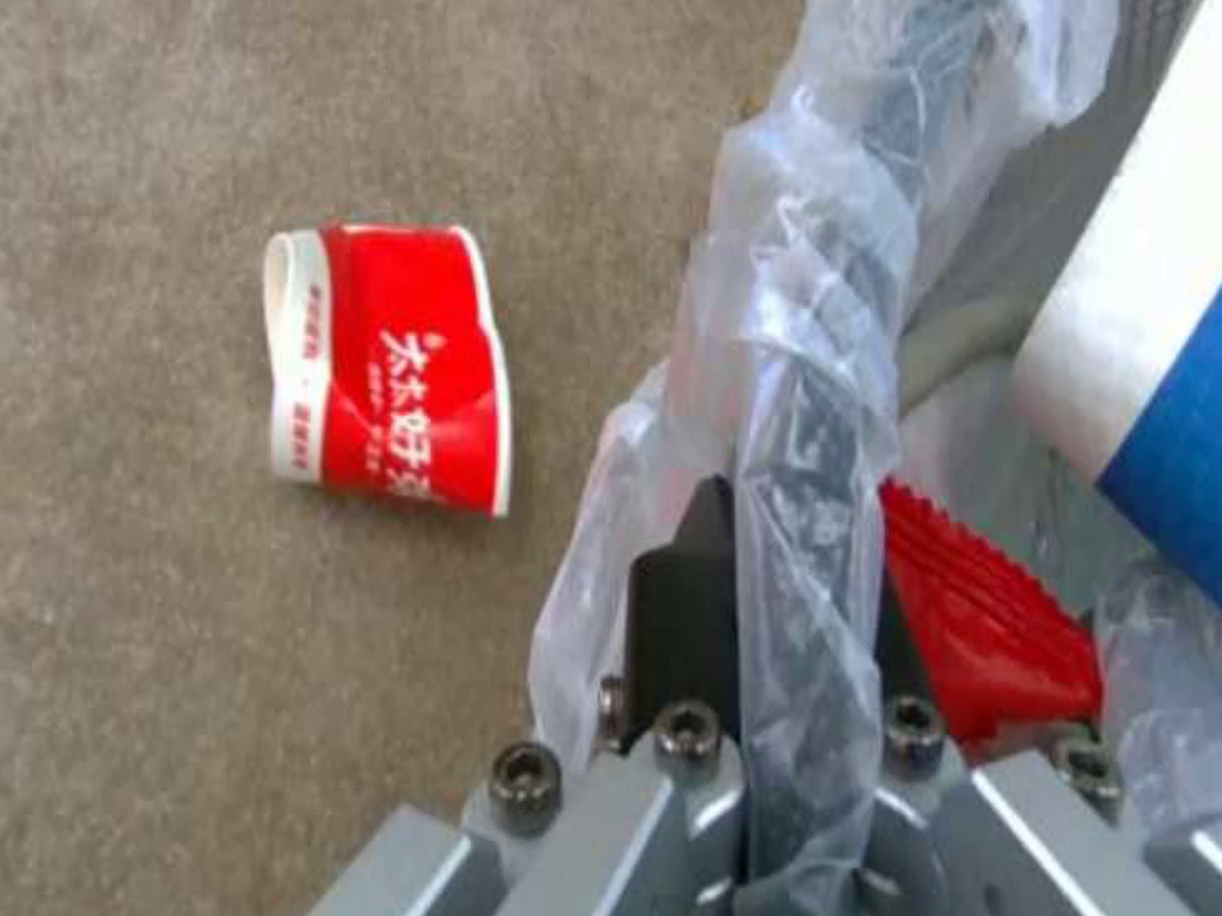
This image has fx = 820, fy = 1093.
<question>6 centimeters: is the crushed red can at (389, 404) wider than that?</question>
<answer>yes</answer>
